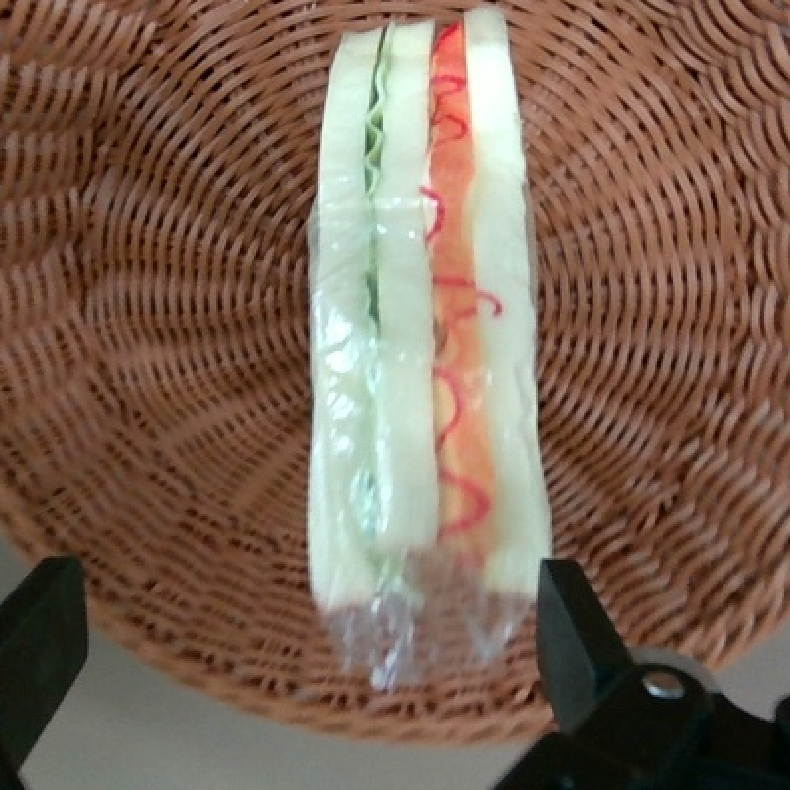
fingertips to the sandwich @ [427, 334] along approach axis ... 1.1 centimeters
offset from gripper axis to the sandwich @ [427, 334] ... Right by 2.4 centimeters, up by 4.9 centimeters
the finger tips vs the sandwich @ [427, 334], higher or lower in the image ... Lower
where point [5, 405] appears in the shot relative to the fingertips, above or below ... Above
